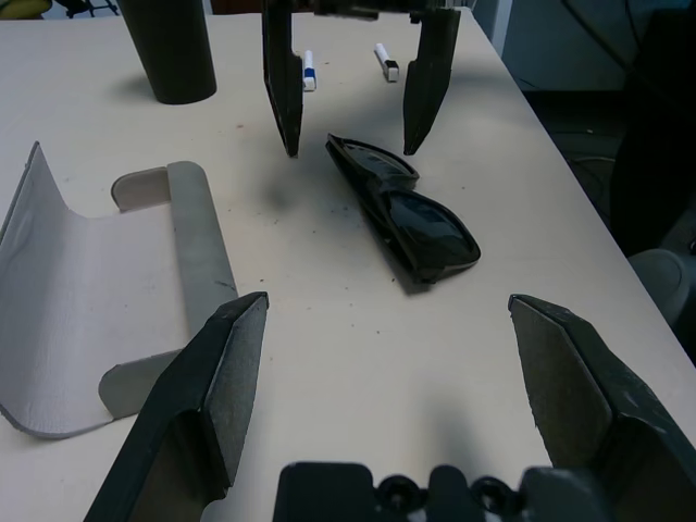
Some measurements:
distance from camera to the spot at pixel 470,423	155 millimetres.
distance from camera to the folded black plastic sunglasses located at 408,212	225 millimetres.
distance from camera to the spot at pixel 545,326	100 millimetres.
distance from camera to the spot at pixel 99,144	341 millimetres.
